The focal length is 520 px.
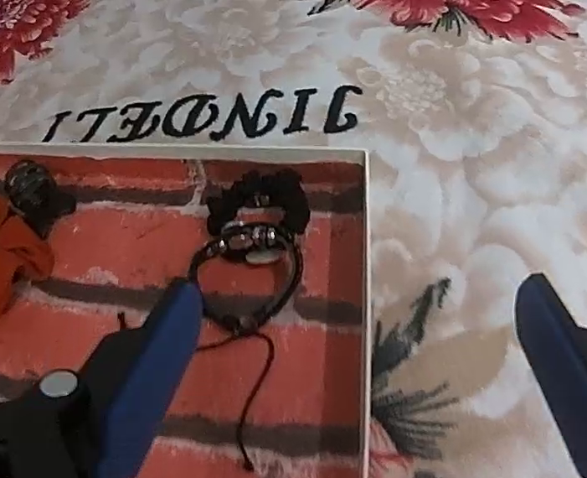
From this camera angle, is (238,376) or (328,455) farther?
(238,376)

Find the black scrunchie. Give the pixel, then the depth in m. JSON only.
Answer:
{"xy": [257, 194], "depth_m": 0.329}

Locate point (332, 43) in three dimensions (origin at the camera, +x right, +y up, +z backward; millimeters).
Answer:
(33, 174, -437)

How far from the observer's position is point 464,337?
0.28 m

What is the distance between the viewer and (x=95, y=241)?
1.113 ft

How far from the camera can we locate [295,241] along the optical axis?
0.30 metres

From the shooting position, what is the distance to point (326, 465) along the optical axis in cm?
24.4

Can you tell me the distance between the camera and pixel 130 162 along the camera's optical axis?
35.9 cm

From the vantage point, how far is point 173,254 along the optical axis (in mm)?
329

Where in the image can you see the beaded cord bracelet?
(249,253)

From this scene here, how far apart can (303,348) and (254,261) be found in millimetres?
62

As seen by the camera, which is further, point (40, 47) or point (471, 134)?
point (40, 47)

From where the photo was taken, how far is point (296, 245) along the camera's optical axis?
30.0 centimetres

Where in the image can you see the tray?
[364,345]

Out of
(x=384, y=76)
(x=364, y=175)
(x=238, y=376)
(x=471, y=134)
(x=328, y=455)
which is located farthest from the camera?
(x=384, y=76)

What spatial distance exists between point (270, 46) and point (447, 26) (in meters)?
0.17

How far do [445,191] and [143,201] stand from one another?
8.26 inches

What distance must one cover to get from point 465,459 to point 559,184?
0.19 m

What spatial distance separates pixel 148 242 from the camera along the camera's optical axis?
336mm

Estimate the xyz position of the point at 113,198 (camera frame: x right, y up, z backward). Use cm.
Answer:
(-13.2, 2.6, -36.2)
